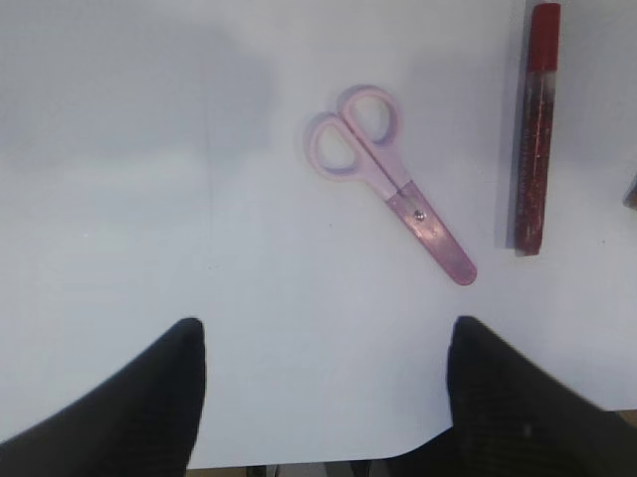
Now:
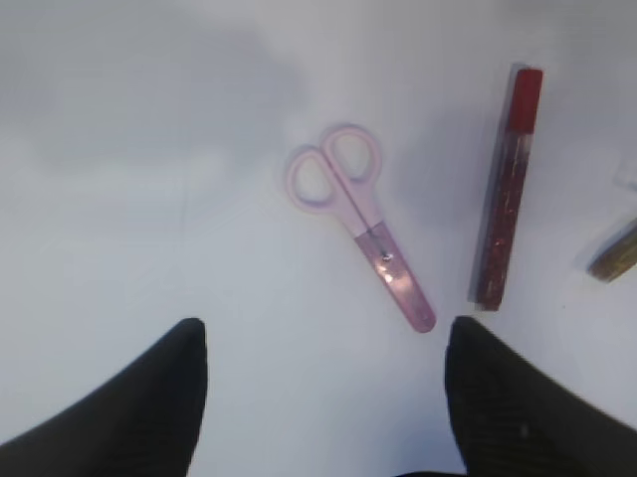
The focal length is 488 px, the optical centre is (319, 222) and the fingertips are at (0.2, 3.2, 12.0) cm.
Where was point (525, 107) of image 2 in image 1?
[544, 45]
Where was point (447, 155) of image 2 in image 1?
[469, 105]
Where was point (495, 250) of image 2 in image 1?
[529, 194]
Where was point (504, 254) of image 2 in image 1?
[539, 198]
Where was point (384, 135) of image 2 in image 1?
[403, 92]
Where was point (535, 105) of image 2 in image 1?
[556, 41]
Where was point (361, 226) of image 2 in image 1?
[390, 188]
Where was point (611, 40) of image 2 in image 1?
out of view
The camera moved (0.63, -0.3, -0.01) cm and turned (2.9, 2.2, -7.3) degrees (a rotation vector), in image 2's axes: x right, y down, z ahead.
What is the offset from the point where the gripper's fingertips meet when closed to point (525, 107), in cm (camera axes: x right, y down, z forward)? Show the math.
In image 1: (544, 45)
Lens distortion: small
Without the rotation = (544, 45) rotated by (-2.9, -2.2, 7.3) degrees = (537, 103)
Disparity in x = 537 - 525 = 12 px
Pixels from centre = 537 - 319 = 218 px
Depth = (focal length · move right - pixels from centre · move ahead) / disparity = (488 · 0.63 - 218 · (-0.01)) / 12 = (307.44 - (-2.18)) / 12 = 309.62 / 12 = 25.8 cm
Right of the camera = (x - centre x) · depth / focal length = (525 - 319) · 25.8 / 488 = 10.9 cm
Down from the camera = (y - centre y) · depth / focal length = (107 - 222) · 25.8 / 488 = -6.1 cm
Offset = (right, down, depth) - fingertips = (10.9, -6.1, 25.8) - (0.2, 3.2, 12.0) = (10.7, -9.3, 13.8) cm
Between the fingers? no
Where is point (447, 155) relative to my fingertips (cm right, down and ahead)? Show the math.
In image 1: (469, 105)
Lens distortion: small
Without the rotation = (469, 105) rotated by (-2.9, -2.2, 7.3) degrees = (459, 150)
Disparity in x = 459 - 447 = 12 px
Pixels from centre = 459 - 319 = 140 px
Depth = (focal length · move right - pixels from centre · move ahead) / disparity = (488 · 0.63 - 140 · (-0.01)) / 12 = (307.44 - (-1.4)) / 12 = 308.84 / 12 = 25.7 cm
Right of the camera = (x - centre x) · depth / focal length = (447 - 319) · 25.7 / 488 = 6.7 cm
Down from the camera = (y - centre y) · depth / focal length = (155 - 222) · 25.7 / 488 = -3.5 cm
Offset = (right, down, depth) - fingertips = (6.7, -3.5, 25.7) - (0.2, 3.2, 12.0) = (6.5, -6.7, 13.7) cm
Between the fingers? no
